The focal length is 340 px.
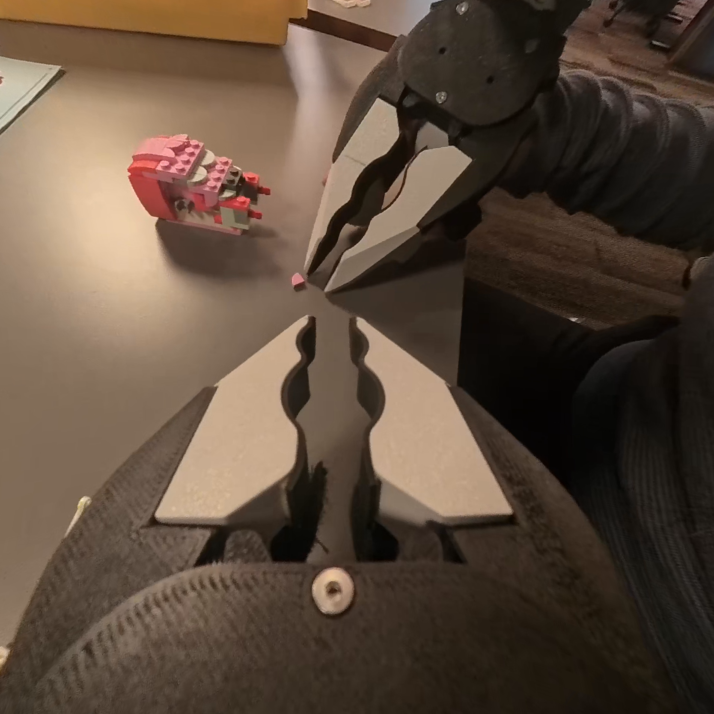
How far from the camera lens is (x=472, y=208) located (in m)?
0.251

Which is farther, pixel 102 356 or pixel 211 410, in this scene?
pixel 102 356

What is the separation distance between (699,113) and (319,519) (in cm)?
36.1

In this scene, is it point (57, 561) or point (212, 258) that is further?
point (212, 258)

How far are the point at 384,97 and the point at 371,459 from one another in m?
0.200

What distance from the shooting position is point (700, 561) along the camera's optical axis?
176 millimetres

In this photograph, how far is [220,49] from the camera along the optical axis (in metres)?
0.343

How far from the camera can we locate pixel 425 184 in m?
0.184

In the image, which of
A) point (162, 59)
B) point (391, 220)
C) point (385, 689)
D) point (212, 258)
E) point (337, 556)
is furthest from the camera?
point (162, 59)

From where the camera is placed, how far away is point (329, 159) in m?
0.288

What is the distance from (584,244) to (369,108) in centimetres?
159.3

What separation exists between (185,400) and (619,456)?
0.871 feet

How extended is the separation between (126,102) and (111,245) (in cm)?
16.3

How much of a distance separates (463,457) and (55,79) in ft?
1.351

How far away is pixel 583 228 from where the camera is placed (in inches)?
59.49

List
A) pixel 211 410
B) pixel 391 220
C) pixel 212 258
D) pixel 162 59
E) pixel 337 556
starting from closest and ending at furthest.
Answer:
pixel 211 410 < pixel 337 556 < pixel 391 220 < pixel 212 258 < pixel 162 59

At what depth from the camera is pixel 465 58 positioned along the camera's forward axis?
174 millimetres

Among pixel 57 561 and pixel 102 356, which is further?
pixel 102 356

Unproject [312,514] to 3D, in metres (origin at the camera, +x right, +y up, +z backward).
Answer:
(-0.020, -0.070, -0.152)

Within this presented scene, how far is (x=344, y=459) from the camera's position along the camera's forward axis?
0.550 ft

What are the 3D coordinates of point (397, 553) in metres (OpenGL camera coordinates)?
(0.017, -0.086, -0.152)

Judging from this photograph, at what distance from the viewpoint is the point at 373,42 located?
43.0 centimetres

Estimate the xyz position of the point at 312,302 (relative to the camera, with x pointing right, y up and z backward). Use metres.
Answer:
(-0.028, 0.033, -0.210)
